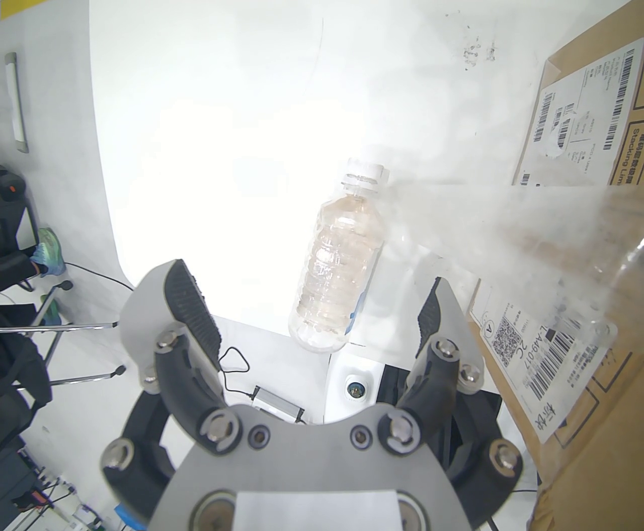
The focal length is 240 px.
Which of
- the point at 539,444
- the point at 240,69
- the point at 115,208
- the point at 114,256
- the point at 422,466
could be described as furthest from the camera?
the point at 114,256

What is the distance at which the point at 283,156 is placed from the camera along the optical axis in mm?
239

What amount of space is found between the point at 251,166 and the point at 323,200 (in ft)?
0.280

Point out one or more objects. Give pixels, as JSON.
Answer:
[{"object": "clear plastic bottle", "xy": [342, 262]}]

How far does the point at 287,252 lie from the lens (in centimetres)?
27.6

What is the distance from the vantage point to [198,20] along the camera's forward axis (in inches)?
8.30

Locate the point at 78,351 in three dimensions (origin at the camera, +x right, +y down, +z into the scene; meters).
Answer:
(-1.681, 0.598, 1.611)

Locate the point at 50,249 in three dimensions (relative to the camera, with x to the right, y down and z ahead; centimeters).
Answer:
(-149.3, -10.3, 126.2)

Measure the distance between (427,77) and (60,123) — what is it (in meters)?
1.603

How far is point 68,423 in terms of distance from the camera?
2.038 meters

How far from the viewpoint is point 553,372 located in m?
0.120

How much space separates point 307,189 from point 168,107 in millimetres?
179

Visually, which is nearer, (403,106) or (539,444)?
(539,444)

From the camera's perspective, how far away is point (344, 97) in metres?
0.206

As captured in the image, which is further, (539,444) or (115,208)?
(115,208)

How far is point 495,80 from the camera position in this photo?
174 millimetres

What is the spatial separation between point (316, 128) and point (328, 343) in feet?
0.667

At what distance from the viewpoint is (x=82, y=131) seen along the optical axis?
0.991m
